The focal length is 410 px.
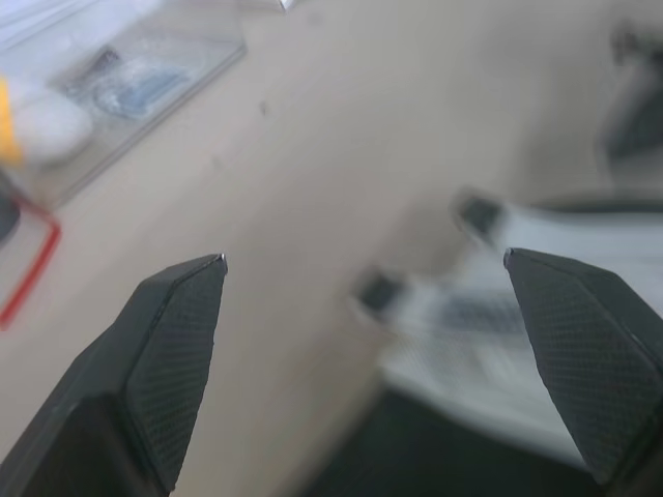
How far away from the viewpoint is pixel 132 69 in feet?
1.329

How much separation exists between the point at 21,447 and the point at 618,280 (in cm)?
9.6

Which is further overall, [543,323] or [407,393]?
[407,393]

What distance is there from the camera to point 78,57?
38.0 centimetres

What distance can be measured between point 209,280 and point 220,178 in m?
0.214

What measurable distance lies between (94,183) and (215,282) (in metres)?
0.268

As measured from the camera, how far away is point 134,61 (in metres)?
0.414

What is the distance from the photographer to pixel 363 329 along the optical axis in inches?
7.38

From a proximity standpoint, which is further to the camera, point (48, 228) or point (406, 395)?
point (48, 228)

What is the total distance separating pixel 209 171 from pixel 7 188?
0.130 meters

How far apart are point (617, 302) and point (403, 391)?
0.114 metres

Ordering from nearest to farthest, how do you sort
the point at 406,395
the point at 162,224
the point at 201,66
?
the point at 406,395, the point at 162,224, the point at 201,66

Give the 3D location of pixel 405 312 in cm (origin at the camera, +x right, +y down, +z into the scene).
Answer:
(3.4, 3.1, 19.0)

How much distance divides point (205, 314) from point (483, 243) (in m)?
0.157

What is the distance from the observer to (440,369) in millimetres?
170

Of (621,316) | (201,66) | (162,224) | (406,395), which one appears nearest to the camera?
(621,316)

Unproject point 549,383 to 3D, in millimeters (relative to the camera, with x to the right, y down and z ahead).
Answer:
(44, 28, 82)

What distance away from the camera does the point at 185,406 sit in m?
0.074

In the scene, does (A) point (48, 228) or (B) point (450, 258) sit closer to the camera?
(B) point (450, 258)

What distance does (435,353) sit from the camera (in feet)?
0.575

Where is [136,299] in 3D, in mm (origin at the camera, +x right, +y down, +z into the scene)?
(-34, 9, 71)

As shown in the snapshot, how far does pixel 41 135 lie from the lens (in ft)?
0.926

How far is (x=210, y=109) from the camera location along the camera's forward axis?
1.206 ft
